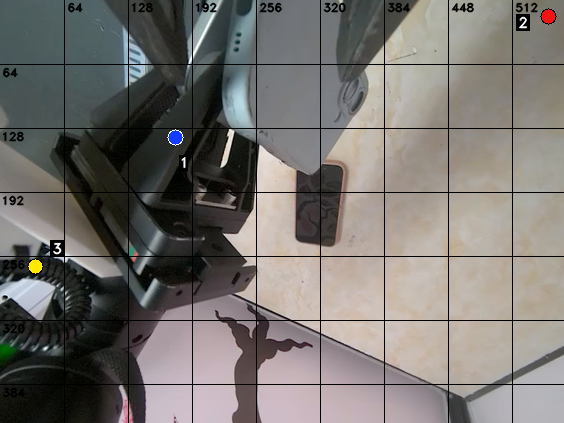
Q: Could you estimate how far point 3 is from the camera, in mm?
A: 108 mm.
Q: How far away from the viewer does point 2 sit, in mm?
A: 322 mm.
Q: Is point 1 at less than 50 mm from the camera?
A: Nope.
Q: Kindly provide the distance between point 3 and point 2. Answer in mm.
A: 458 mm.
